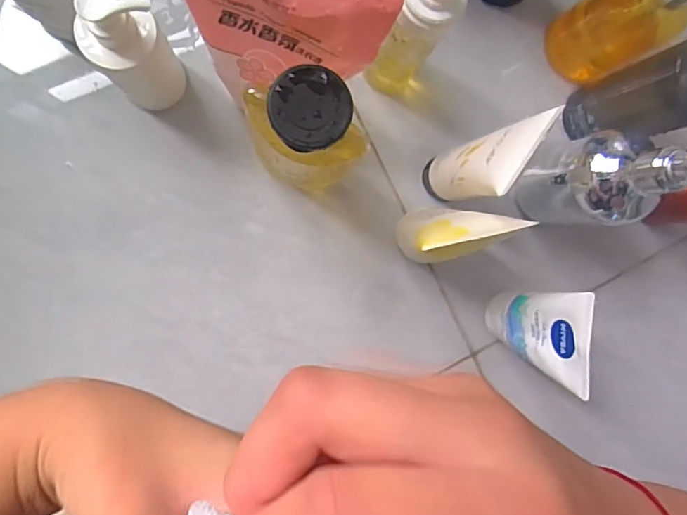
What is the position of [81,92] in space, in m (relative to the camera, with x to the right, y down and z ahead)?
(-0.228, -0.145, 0.451)

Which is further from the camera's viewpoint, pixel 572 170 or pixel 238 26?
pixel 572 170

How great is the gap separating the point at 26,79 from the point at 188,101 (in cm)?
13.6

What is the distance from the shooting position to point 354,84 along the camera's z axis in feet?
1.53

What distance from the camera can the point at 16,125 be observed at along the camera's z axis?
44.6cm

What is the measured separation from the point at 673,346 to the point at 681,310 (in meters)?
0.04

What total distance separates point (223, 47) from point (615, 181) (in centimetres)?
28.7

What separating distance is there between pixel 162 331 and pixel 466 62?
1.226ft

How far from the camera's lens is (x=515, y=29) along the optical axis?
490 mm

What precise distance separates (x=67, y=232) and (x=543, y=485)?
0.45 meters

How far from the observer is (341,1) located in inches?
11.08

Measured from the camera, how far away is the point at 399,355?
1.593ft

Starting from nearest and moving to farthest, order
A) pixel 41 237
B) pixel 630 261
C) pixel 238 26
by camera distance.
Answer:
pixel 238 26 → pixel 41 237 → pixel 630 261

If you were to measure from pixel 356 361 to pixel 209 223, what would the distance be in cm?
18.2

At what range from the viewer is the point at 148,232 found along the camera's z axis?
45.7 cm

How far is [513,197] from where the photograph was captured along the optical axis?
492 mm

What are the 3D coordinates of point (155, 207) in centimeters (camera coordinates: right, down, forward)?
(-16.4, -4.4, 45.7)

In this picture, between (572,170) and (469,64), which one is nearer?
(572,170)

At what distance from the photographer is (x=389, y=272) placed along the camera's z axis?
483 mm

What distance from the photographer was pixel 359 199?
1.555 feet

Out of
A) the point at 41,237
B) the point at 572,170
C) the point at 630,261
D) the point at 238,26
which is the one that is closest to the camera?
the point at 238,26

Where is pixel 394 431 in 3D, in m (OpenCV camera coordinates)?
(0.012, 0.040, 0.124)

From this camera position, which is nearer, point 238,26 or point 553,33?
point 238,26
